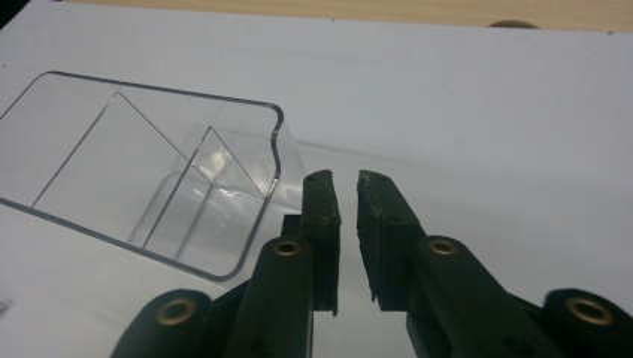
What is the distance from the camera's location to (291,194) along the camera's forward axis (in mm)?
209

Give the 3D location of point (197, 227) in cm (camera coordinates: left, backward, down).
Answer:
(7.7, -21.2, 3.1)

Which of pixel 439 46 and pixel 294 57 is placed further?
pixel 294 57

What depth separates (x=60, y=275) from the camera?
8.43 inches

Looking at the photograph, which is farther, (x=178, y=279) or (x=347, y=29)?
(x=347, y=29)

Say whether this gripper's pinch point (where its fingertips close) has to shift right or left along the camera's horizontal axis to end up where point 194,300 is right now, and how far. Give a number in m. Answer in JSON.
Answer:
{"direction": "left", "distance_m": 0.031}

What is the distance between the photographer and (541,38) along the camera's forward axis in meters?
0.229

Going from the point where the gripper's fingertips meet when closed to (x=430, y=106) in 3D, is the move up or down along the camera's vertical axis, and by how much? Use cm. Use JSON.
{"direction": "up", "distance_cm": 5.8}

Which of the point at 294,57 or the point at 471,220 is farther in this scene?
the point at 294,57

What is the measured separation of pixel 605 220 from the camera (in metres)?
0.169

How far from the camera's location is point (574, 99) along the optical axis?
0.667 ft

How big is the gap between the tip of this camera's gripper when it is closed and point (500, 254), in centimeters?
11.1

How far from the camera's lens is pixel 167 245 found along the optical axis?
20.9 cm

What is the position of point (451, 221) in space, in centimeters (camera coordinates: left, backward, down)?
(-7.7, -18.3, 2.4)

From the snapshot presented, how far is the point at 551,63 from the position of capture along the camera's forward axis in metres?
0.218

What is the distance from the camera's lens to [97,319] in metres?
0.195

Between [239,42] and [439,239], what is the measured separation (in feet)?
0.898

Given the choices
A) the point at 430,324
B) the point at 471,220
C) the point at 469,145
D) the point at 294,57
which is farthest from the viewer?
the point at 294,57

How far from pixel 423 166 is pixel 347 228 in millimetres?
62

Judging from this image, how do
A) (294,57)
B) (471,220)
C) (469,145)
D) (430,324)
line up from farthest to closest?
(294,57), (469,145), (471,220), (430,324)

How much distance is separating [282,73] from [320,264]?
21.5 centimetres

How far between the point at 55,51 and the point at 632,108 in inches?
19.58

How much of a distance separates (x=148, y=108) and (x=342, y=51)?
163 millimetres

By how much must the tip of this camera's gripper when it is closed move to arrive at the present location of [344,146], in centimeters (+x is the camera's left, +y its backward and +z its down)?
(-1.1, -10.6, -3.0)

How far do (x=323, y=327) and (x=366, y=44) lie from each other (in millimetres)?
210

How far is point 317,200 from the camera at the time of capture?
3.57 inches

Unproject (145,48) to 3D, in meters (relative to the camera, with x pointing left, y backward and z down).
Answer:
(0.165, -0.313, -0.128)
